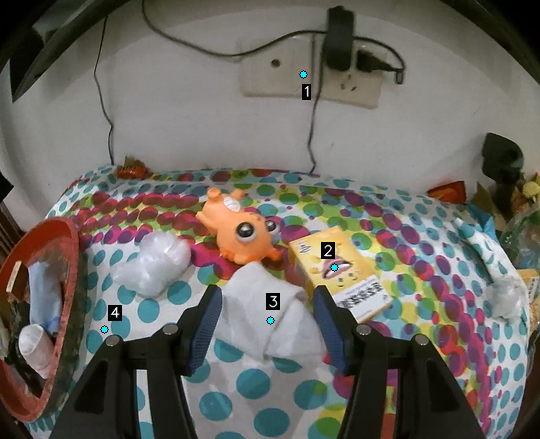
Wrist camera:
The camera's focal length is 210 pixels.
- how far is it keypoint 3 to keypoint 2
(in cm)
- 6.9 cm.
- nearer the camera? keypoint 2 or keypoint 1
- Keypoint 2.
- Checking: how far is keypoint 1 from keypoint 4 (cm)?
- 34.5 cm.
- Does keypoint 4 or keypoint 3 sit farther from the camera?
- Keypoint 4.
